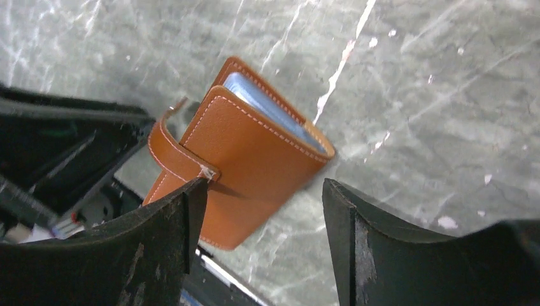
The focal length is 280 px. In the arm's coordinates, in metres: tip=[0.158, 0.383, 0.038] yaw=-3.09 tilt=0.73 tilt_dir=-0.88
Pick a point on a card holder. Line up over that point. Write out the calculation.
Card holder: pixel (235, 149)
Going straight down, the gripper lands at: (271, 181)
Gap right in the picture ≈ -0.015 m
Gap up in the picture ≈ 0.020 m
Picture right, in the arm's axes = (cos(yaw), sin(yaw)) = (cos(-3.09), sin(-3.09)) = (-0.999, -0.052)
Picture up, in the arm's axes = (-sin(yaw), cos(yaw)) = (0.052, -0.999)
Move = gap right × picture right + gap up × picture up = -0.015 × (-0.999, -0.052) + 0.020 × (0.052, -0.999) = (0.016, -0.019) m
New position = tip + move = (0.158, 0.383) + (0.016, -0.019) = (0.174, 0.364) m
Length of the move = √(0.016² + (-0.019)²) = 0.025 m
Lined up already (within 0.02 m)? 0.025 ≥ 0.02, so no
